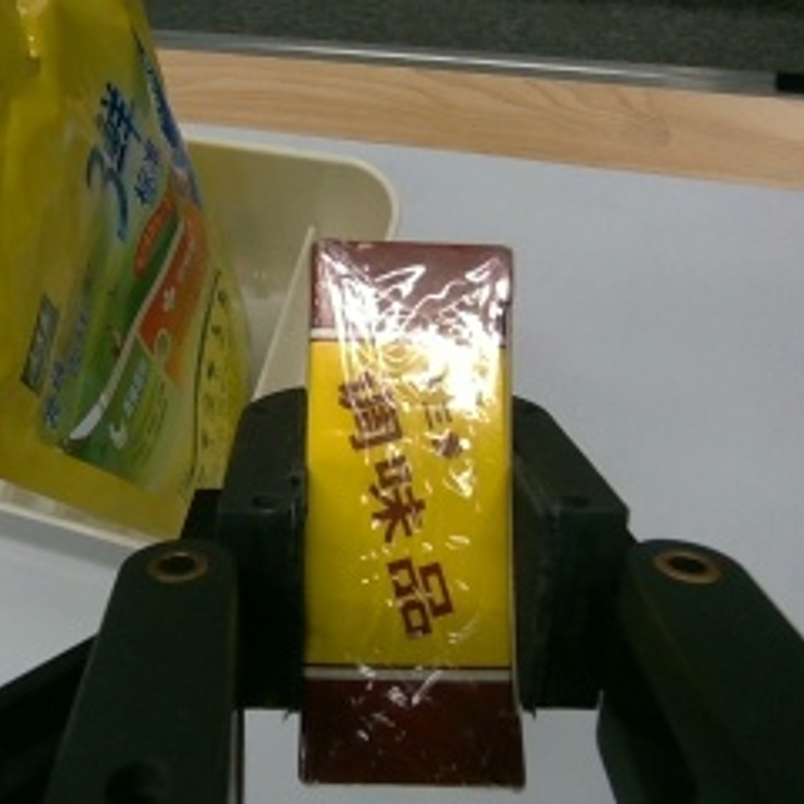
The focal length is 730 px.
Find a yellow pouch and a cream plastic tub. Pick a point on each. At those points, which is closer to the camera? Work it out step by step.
Yellow pouch: pixel (65, 366), depth ≈ 15.8 cm
Cream plastic tub: pixel (286, 195), depth ≈ 27.4 cm
Comparison: 15.8 < 27.4
Answer: yellow pouch
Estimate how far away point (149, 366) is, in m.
0.196
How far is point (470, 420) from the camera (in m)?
0.085
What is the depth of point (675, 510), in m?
0.285
